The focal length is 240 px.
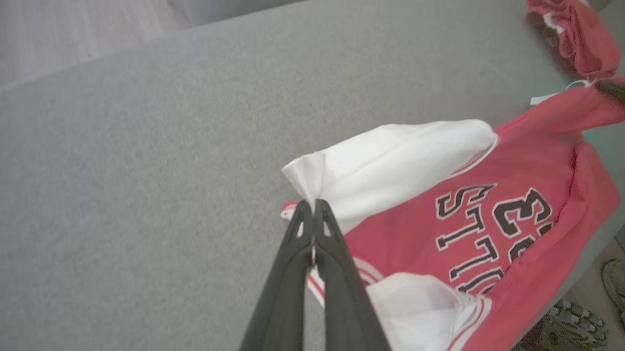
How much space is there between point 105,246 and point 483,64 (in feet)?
1.54

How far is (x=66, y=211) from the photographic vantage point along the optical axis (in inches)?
7.73

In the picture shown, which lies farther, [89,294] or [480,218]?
[480,218]

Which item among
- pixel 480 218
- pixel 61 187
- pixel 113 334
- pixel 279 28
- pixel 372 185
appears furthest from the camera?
pixel 279 28

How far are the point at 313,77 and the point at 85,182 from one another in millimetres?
243

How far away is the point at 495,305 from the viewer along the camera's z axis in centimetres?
21.5

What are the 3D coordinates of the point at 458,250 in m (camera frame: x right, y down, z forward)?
(0.144, 0.064, 0.232)

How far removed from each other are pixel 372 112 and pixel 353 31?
12.5cm

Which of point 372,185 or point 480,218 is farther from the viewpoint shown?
point 480,218

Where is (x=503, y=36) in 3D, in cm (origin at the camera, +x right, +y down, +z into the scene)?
(28.3, -22.2, 33.9)

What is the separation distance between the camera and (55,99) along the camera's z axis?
0.23 metres

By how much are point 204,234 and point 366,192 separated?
0.492 ft

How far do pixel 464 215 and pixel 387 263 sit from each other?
0.10 meters

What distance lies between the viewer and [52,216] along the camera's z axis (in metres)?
0.19

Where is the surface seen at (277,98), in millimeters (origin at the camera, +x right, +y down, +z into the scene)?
(-37, -93, 252)

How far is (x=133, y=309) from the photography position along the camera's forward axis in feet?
0.59

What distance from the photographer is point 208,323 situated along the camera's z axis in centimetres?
18.5

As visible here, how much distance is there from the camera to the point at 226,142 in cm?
22.9

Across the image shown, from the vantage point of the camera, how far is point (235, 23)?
0.29 m

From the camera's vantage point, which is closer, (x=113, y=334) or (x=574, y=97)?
(x=113, y=334)

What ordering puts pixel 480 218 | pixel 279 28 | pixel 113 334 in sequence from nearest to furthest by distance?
pixel 113 334, pixel 480 218, pixel 279 28

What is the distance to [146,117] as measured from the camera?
231 mm

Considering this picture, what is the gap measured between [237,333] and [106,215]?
148mm
